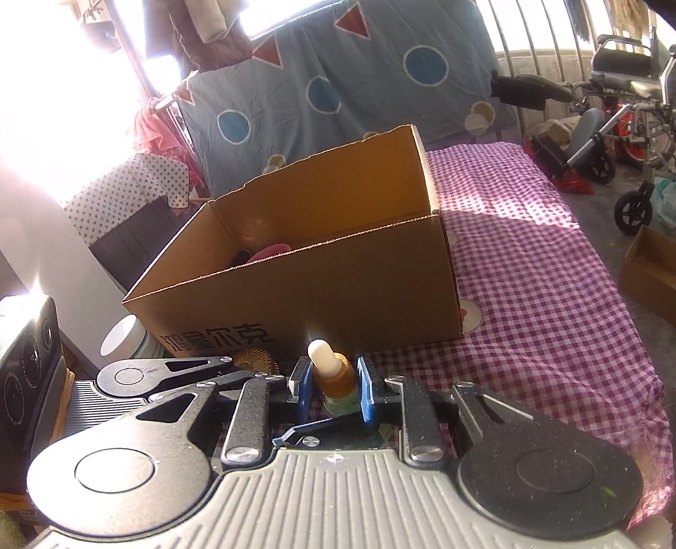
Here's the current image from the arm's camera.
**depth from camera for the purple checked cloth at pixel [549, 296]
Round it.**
~8 inches

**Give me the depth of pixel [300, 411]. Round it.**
~4 inches

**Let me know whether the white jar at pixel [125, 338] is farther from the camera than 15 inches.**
Nope

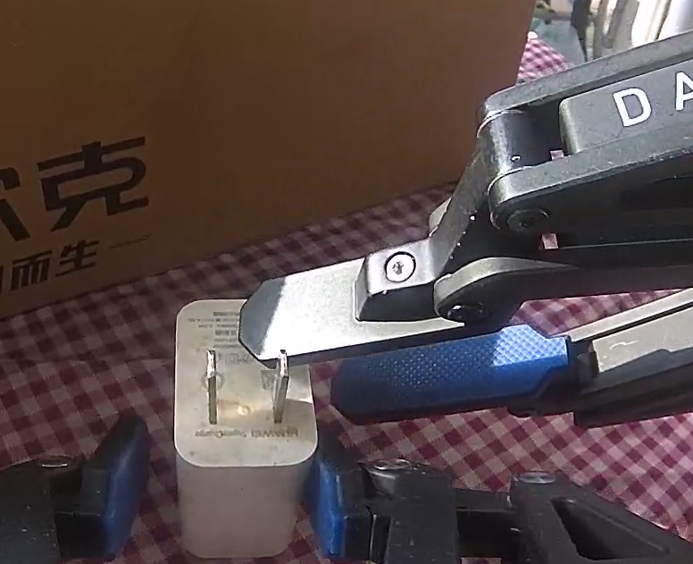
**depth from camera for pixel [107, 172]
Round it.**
~7 inches

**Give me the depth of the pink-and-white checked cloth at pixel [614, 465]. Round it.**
~7 inches

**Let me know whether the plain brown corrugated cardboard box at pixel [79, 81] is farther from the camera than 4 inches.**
Yep

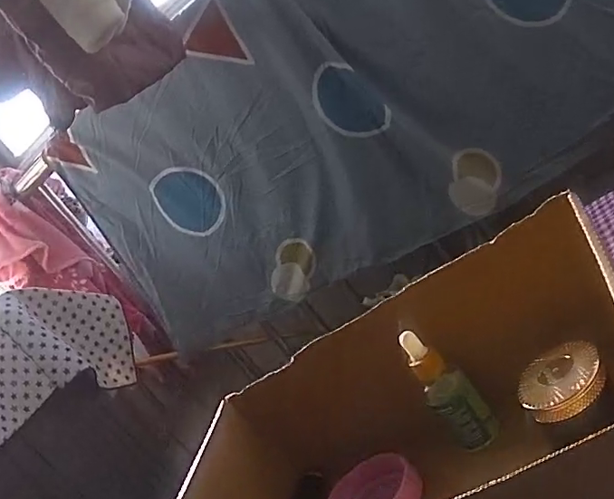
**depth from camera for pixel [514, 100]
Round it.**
~59 inches

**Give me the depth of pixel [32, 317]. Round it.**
~53 inches

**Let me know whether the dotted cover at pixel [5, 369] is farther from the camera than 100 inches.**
Nope

